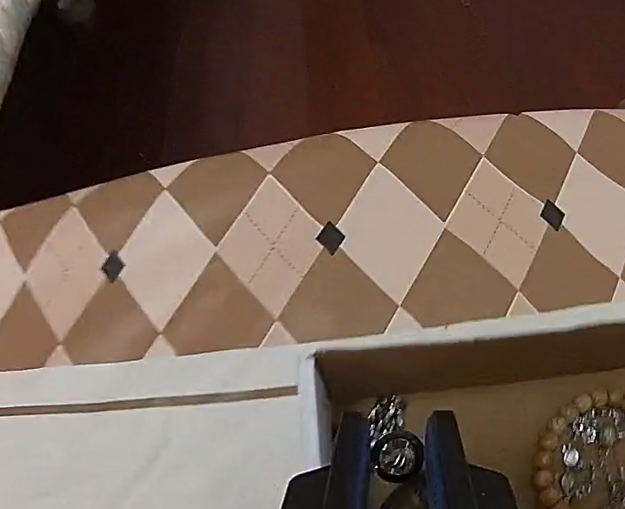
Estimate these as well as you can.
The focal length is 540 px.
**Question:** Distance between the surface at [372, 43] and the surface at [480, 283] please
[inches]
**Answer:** 32.4

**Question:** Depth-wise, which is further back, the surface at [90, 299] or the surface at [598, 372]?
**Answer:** surface at [90, 299]

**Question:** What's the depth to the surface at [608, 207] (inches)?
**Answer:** 10.6

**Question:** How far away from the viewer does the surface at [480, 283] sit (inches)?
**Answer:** 10.1

